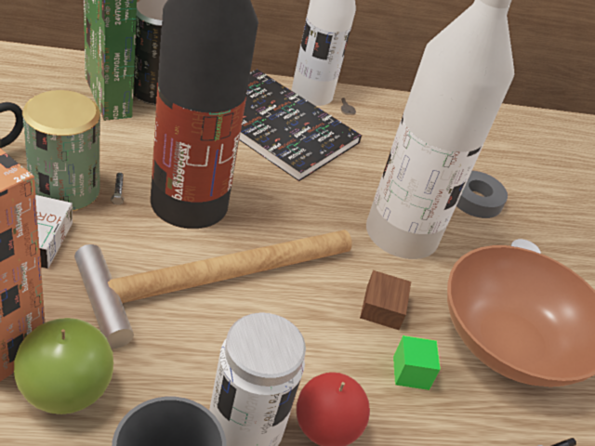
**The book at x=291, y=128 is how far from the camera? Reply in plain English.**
The book at x=291, y=128 is at a depth of 949 mm.

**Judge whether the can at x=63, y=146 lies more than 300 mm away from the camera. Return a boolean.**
True

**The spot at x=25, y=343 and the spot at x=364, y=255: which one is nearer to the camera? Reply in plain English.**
Comparing how far the spot at x=25, y=343 and the spot at x=364, y=255 are from the camera, the nearer is the spot at x=25, y=343.

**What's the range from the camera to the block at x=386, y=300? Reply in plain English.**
The estimated depth of the block at x=386, y=300 from the camera is 744 mm.

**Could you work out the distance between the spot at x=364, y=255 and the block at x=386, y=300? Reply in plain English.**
A straight line from the spot at x=364, y=255 to the block at x=386, y=300 would be 90 mm long.

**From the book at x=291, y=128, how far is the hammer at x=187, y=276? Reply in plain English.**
The Euclidean distance from the book at x=291, y=128 to the hammer at x=187, y=276 measures 303 mm.

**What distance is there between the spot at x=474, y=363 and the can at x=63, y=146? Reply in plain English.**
From the spot at x=474, y=363 to the can at x=63, y=146 it is 462 mm.

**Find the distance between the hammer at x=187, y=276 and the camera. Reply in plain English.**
From where the picture was taken, the hammer at x=187, y=276 is about 722 mm away.

